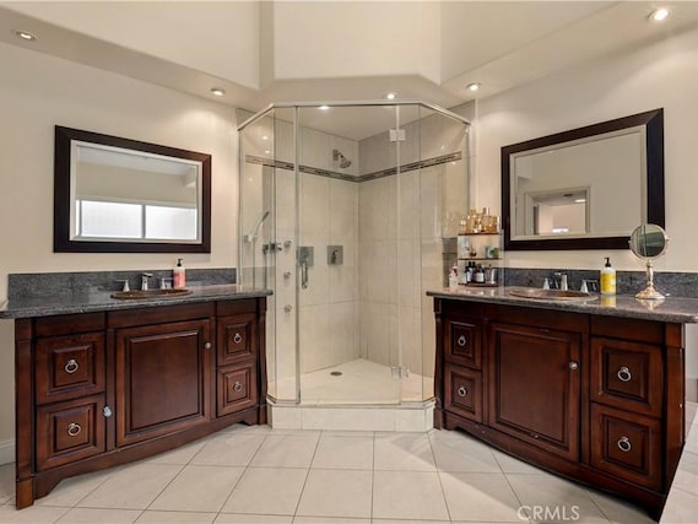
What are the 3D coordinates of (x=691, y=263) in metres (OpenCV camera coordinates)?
(1.77, 0.01, 1.76)

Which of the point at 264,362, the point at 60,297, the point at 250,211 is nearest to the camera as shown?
the point at 60,297

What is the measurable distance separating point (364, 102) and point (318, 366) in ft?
7.17

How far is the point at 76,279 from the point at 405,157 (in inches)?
95.6

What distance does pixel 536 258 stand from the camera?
2.37 m

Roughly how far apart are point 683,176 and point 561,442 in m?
1.52

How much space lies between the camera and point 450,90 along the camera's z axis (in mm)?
2536

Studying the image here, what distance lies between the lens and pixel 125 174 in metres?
2.41

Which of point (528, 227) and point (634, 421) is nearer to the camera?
point (634, 421)

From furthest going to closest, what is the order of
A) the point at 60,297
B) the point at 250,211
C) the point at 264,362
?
the point at 250,211 > the point at 264,362 > the point at 60,297

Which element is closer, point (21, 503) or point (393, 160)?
point (21, 503)

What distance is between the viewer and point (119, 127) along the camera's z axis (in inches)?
93.6

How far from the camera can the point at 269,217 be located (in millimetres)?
2821

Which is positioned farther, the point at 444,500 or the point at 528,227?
the point at 528,227

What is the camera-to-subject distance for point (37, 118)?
6.94 ft

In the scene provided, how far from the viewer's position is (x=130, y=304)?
186cm

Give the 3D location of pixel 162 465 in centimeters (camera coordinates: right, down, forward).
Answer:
(-100, 110, 196)

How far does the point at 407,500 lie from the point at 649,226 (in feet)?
5.94

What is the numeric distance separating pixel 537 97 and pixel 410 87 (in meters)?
0.87

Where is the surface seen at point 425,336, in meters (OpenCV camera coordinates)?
(0.61, 0.60, 2.81)

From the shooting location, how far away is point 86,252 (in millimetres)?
2256

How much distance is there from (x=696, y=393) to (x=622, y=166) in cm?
123

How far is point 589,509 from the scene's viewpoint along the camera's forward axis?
1524 mm
